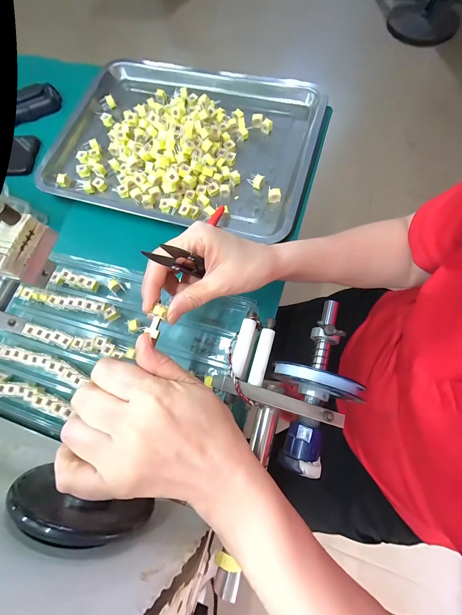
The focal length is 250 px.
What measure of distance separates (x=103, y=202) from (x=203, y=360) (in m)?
0.268

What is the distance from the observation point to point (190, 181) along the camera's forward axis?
347 millimetres

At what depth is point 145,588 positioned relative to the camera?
12.2 cm

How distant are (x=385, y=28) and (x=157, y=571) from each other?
1865mm

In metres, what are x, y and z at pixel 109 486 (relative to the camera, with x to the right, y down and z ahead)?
(-0.071, 0.105, 0.145)

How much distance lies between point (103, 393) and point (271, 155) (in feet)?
1.258

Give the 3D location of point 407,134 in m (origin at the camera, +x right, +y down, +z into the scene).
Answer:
(0.902, -0.889, 1.273)

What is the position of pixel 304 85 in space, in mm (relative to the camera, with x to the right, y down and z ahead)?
(112, -339, 379)

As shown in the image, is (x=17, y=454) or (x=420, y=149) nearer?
(x=17, y=454)

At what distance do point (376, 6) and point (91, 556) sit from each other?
6.135ft

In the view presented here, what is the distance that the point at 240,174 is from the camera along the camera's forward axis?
0.372 metres

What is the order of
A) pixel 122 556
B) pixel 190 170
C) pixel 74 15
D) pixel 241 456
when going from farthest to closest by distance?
pixel 74 15, pixel 190 170, pixel 241 456, pixel 122 556

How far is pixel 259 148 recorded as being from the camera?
0.386m

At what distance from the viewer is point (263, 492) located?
0.174 metres

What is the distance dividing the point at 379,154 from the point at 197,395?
1783 mm

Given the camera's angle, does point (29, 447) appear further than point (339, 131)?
No

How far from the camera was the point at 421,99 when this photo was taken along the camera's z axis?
1.114 meters

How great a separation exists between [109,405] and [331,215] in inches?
79.78

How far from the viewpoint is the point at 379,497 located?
0.379 m

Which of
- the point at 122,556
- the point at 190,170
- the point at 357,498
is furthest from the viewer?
the point at 357,498

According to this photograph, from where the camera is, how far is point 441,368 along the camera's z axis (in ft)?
0.746

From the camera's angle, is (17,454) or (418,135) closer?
(17,454)

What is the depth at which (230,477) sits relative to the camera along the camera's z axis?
0.543 ft
